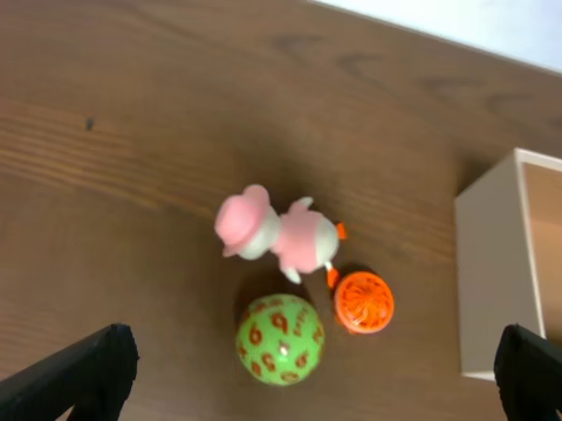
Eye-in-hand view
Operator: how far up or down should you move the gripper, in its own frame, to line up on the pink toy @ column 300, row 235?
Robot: 0.089m down.
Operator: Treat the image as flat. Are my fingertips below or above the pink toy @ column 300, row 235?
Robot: Below.
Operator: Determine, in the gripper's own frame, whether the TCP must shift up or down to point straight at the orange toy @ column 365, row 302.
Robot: Down.
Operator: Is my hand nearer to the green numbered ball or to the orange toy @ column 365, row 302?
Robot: The green numbered ball.
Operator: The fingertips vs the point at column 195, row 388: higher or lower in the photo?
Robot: Higher.
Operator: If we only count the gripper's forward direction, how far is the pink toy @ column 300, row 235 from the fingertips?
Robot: About 0.211m.
